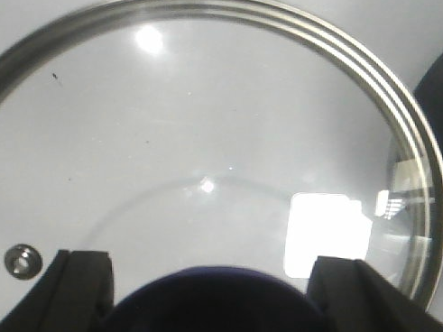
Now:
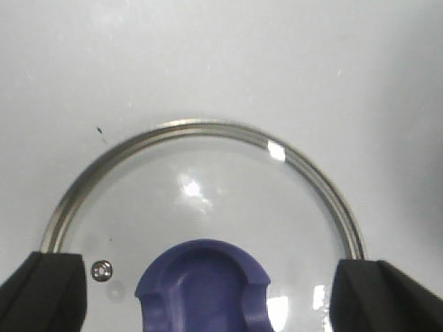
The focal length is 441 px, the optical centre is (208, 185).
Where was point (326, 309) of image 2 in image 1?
[260, 245]
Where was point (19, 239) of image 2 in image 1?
out of view
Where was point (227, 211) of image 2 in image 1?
[175, 159]
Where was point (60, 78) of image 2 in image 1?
[5, 23]
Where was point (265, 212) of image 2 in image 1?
[210, 161]
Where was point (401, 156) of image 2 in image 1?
[340, 110]
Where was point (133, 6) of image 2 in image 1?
out of view
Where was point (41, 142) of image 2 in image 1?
out of view
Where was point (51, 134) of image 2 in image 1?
hidden
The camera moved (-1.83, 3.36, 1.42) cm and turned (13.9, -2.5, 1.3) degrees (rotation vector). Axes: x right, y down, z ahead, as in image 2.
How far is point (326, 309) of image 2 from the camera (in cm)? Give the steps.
In image 1: (260, 245)
Lens distortion: small
Without the rotation = (260, 245) rotated by (-13.9, 2.5, -1.3) degrees = (287, 359)
Parallax in y = 359 - 309 = 50 px
Pixels from centre = 359 - 185 = 174 px
Depth = (focal length * move down - pixels from centre * move ahead) / parallax = (441 * 3.36 - 174 * 1.42) / 50 = (1481.76 - 247.08) / 50 = 1234.68 / 50 = 24.7 cm
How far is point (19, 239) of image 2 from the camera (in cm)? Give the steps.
In image 1: out of view, so can't triangulate
Depth ≈ 23.7 cm
